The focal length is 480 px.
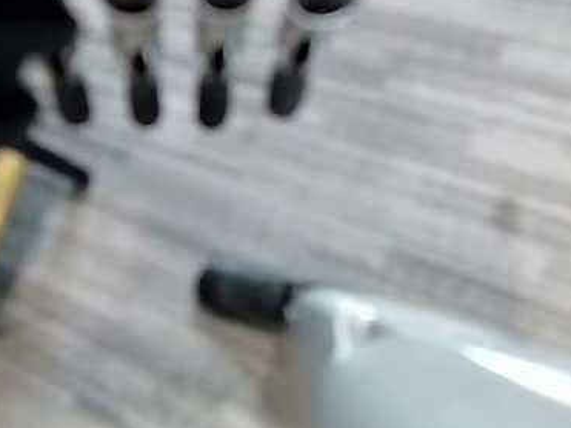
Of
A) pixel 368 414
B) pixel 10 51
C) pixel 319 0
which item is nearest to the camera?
pixel 10 51

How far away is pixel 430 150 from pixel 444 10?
176mm

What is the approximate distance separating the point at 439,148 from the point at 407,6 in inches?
7.28

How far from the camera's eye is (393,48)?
62.0 centimetres

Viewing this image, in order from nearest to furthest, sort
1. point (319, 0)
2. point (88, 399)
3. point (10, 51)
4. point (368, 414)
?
1. point (10, 51)
2. point (319, 0)
3. point (368, 414)
4. point (88, 399)

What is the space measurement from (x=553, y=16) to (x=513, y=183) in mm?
200

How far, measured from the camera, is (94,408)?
0.56m

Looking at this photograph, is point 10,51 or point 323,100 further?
point 323,100

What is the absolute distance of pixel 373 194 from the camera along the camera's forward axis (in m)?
0.59

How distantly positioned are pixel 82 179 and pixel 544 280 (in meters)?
0.53

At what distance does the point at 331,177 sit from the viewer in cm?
59.5

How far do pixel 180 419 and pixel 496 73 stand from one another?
0.53 meters

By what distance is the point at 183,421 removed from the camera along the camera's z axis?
0.55 meters

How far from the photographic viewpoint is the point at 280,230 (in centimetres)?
58.6

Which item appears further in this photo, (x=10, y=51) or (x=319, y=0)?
(x=319, y=0)

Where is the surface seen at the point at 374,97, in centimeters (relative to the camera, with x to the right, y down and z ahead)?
(10.3, -14.0, 61.0)

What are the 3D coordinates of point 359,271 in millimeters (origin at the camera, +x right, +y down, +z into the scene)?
(79, 64, 572)

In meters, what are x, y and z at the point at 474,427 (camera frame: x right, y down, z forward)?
(0.068, 0.079, 0.201)

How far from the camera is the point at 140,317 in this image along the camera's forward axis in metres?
0.58

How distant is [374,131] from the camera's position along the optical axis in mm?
602

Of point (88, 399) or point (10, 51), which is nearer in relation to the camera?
point (10, 51)

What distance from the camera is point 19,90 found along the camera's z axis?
0.06 meters

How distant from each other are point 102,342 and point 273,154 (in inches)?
12.35
